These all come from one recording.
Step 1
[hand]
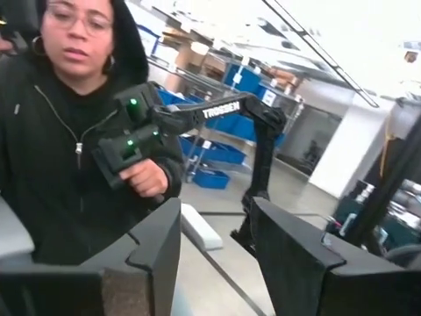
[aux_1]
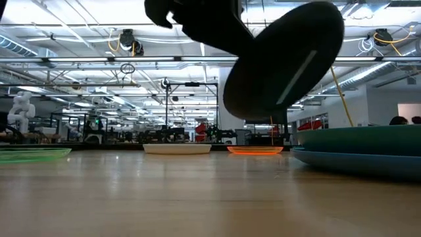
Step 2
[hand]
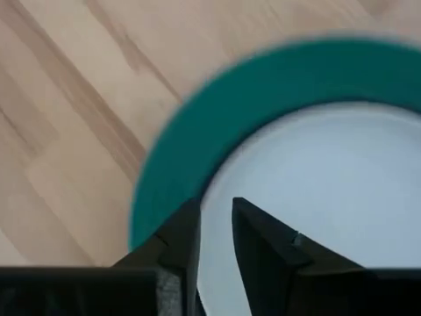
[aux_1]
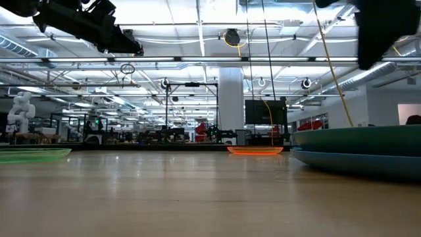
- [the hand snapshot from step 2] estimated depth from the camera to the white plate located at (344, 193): 0.2 metres
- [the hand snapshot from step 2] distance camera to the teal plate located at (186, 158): 0.2 metres
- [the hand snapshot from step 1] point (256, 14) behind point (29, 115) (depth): 3.6 metres
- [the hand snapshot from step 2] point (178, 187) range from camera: 0.2 metres
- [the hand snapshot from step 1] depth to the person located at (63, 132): 0.6 metres
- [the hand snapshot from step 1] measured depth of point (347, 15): 3.5 metres
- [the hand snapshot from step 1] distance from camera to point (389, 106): 5.0 metres
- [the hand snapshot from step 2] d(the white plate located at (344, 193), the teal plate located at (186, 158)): 0.1 metres
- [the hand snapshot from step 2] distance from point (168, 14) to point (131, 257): 0.2 metres
